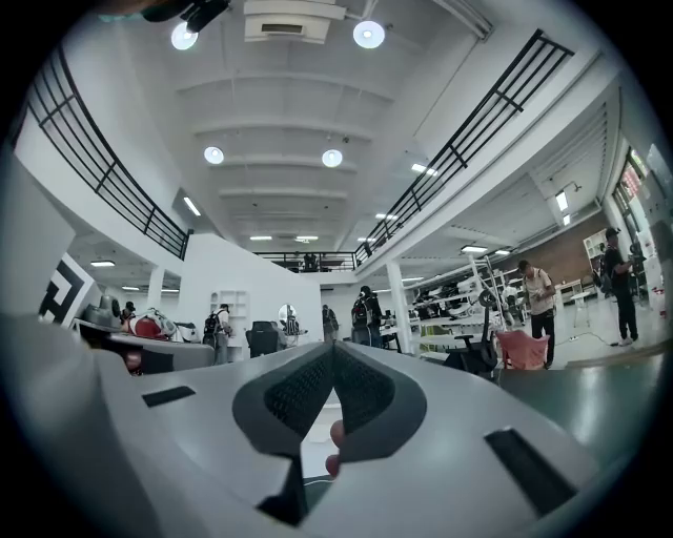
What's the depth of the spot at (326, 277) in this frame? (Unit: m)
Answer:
5.867
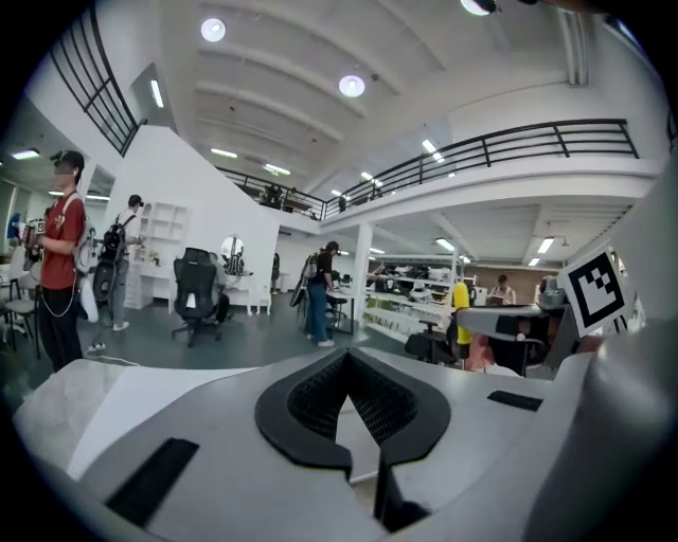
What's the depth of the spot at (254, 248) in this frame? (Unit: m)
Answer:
3.061
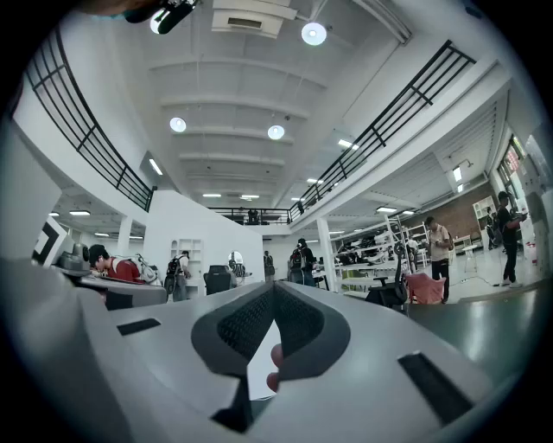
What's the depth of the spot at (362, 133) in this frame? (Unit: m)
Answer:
2.392
